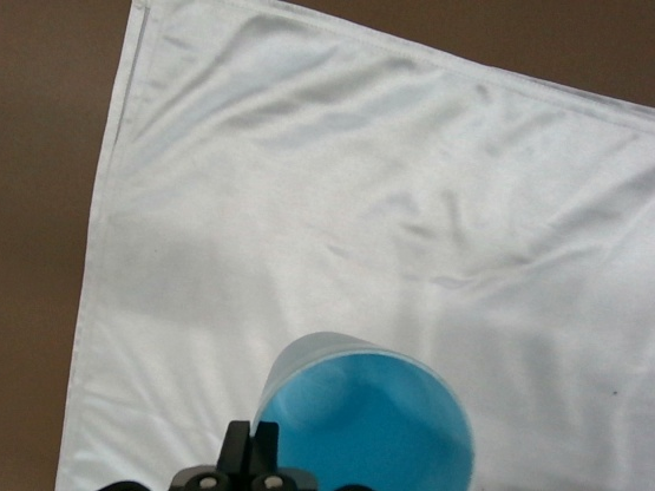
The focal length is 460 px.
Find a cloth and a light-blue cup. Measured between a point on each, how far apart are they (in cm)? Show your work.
Cloth: pixel (313, 171), depth ≈ 34.5 cm
Light-blue cup: pixel (365, 416), depth ≈ 23.3 cm
Offset across the image ≈ 15.4 cm
Depth offset = 34.5 - 23.3 = 11.2 cm
Straight-line distance = sqrt(offset across the image^2 + depth offset^2) = sqrt(15.4^2 + 11.2^2) = 19.0 cm
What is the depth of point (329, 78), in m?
0.327
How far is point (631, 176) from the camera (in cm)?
32.7
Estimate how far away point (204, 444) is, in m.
0.408
